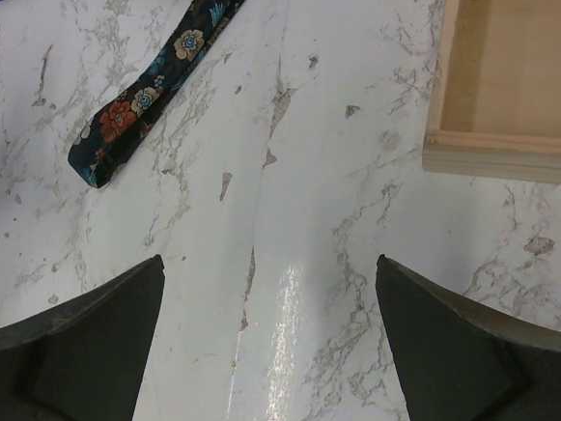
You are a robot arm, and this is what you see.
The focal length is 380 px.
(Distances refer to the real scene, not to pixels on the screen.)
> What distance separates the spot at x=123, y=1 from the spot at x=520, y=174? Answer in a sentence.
The direct distance between the spot at x=123, y=1 and the spot at x=520, y=174 works out to 340 millimeters.
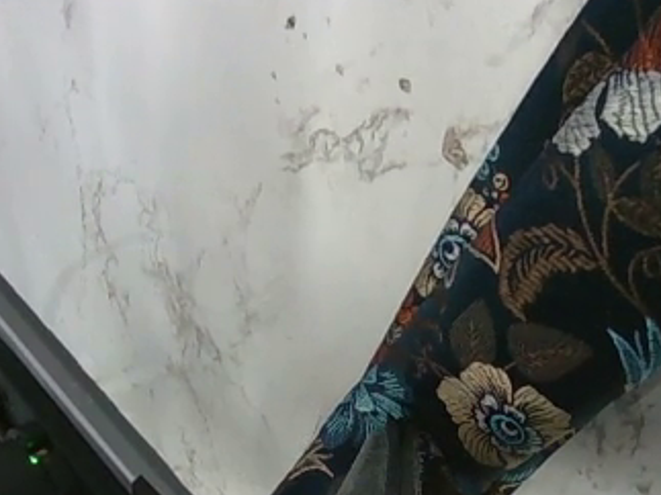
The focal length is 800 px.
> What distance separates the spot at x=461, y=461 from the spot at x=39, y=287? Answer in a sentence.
The direct distance between the spot at x=461, y=461 and the spot at x=39, y=287 works out to 239 millimeters.
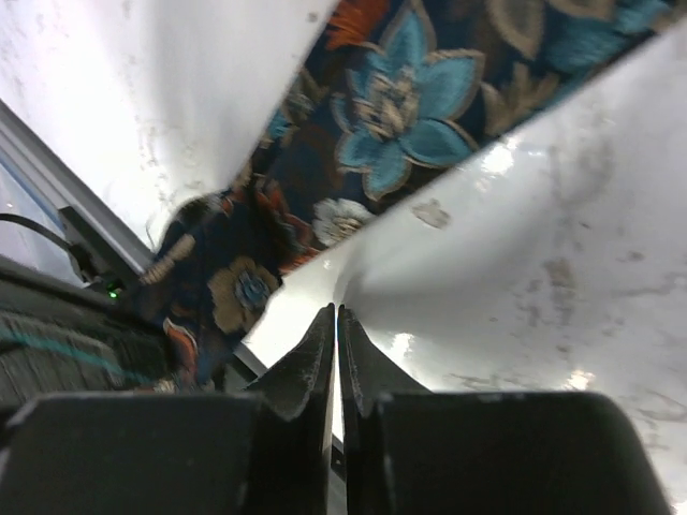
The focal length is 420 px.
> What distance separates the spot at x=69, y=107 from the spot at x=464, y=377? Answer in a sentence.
The direct distance between the spot at x=69, y=107 and the spot at x=464, y=377 works out to 262 millimeters.
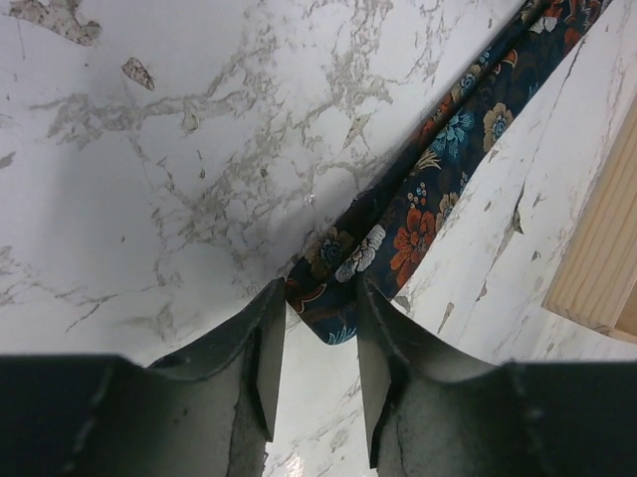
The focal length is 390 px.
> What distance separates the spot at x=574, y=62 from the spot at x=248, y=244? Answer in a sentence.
The direct distance between the spot at x=574, y=62 and the spot at x=248, y=244 works out to 229 millimeters.
